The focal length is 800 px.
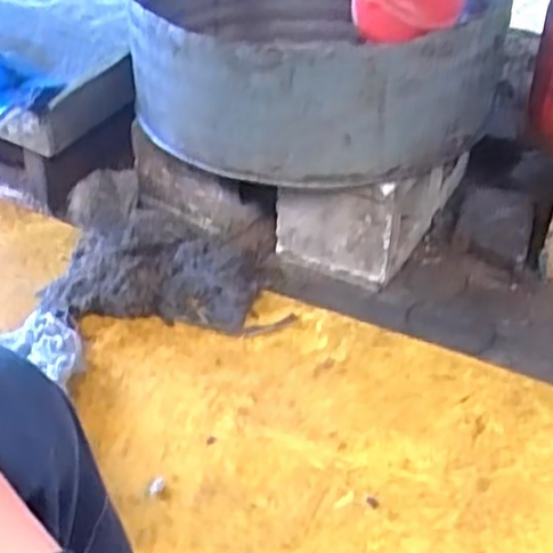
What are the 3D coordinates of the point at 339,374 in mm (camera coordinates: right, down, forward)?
(82, 129, 1045)

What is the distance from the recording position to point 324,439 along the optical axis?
3.190 ft

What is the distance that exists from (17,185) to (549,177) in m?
0.865

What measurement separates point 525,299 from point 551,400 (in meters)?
0.191

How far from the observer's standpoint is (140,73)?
1156 millimetres

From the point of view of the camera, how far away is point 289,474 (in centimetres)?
92.1

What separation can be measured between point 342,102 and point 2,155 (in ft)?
2.309

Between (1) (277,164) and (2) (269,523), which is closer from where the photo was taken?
(2) (269,523)

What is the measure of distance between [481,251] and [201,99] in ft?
1.597

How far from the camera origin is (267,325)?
43.63 inches

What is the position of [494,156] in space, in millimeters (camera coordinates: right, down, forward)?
(375, -206, 1404)

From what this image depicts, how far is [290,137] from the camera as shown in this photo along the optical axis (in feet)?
3.366

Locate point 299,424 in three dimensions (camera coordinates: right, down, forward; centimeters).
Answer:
(2.8, 18.6, 99.7)

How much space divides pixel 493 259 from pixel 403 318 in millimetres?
183

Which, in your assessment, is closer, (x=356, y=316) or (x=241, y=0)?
(x=356, y=316)

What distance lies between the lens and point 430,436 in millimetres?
967

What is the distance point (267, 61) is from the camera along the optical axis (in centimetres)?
95.7

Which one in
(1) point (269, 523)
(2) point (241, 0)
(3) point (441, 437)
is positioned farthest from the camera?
(2) point (241, 0)

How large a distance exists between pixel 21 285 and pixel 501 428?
691mm

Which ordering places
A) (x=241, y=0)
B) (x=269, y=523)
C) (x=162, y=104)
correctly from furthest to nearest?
1. (x=241, y=0)
2. (x=162, y=104)
3. (x=269, y=523)

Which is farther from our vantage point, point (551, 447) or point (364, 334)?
point (364, 334)

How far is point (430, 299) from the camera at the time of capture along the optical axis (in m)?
1.144

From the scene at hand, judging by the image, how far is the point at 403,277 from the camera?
1.202 metres
